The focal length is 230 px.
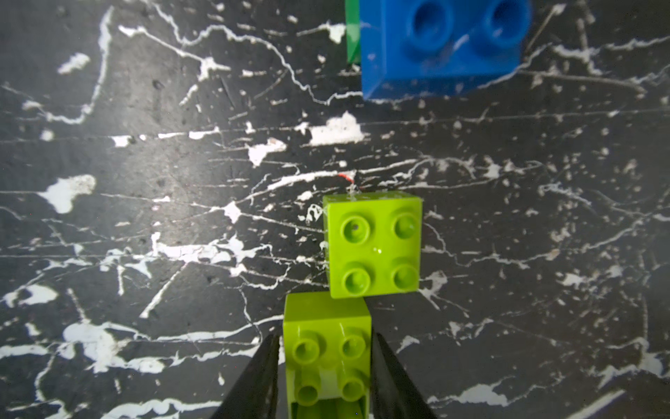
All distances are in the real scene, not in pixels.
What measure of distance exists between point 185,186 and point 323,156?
2.10 inches

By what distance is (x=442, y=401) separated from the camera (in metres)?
0.120

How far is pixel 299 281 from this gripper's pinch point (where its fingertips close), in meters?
0.027

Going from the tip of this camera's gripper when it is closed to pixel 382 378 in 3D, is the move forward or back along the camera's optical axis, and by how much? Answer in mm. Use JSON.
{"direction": "back", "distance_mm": 17}

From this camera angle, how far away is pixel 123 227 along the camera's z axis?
90 millimetres

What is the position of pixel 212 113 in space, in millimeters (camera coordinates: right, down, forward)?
(-41, -33, 85)

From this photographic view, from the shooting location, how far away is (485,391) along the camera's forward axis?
121 mm

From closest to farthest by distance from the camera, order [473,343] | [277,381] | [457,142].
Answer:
[277,381]
[457,142]
[473,343]

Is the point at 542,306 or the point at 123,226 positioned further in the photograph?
the point at 542,306

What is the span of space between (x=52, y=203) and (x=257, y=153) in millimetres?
76

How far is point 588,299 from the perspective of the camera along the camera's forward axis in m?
0.116

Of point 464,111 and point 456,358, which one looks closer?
point 464,111

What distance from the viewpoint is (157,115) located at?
0.083 metres

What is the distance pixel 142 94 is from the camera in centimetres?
8.2

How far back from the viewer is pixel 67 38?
0.077 metres

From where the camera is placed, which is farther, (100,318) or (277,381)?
(100,318)

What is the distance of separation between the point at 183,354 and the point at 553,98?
0.604 feet

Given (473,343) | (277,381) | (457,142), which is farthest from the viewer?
(473,343)

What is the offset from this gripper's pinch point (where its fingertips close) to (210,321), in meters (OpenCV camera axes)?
(-0.050, -0.007, 0.005)

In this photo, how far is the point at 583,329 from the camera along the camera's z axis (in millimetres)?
119

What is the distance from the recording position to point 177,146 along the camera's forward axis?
0.282 ft

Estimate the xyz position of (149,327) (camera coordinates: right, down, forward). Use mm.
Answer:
(-74, 45, 99)

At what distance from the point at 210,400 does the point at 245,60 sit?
0.444ft

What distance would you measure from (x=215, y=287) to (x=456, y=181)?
109 millimetres

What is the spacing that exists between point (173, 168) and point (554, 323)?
18.5 centimetres

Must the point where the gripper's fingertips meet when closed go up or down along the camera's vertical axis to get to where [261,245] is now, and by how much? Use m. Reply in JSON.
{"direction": "up", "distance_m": 0.038}

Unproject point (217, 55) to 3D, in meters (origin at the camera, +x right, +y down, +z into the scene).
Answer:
(-0.037, -0.051, 0.081)
